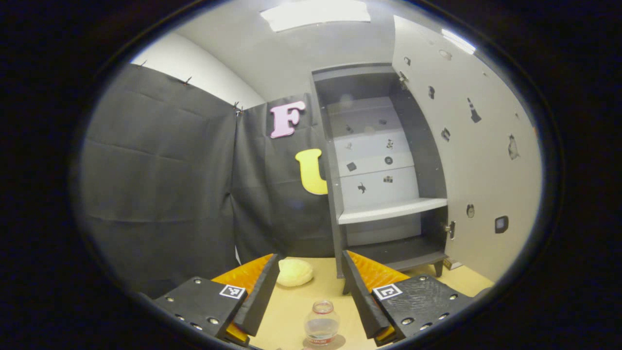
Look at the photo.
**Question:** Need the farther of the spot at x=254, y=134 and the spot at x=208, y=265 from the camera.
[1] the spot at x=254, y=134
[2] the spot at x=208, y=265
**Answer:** [1] the spot at x=254, y=134

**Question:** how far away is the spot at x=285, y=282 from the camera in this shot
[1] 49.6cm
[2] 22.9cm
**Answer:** [1] 49.6cm

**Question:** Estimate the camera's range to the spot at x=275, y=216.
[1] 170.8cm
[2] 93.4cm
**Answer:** [2] 93.4cm

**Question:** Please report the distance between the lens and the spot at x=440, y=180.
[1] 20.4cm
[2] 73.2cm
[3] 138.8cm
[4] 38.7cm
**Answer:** [4] 38.7cm

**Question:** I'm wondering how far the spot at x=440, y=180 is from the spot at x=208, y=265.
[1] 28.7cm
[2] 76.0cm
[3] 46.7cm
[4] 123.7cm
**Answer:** [4] 123.7cm

